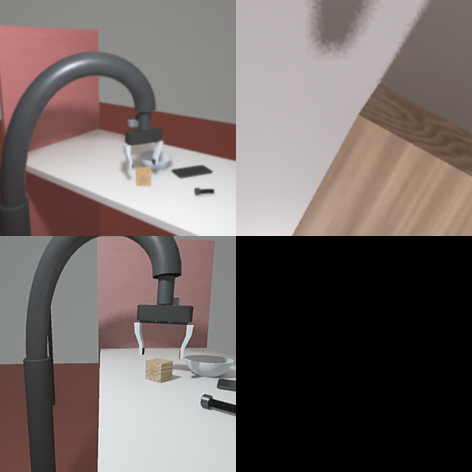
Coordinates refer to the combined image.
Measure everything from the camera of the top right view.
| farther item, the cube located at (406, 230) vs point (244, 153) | point (244, 153) |
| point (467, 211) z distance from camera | 14.5 cm |
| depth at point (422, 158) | 14.4 cm |
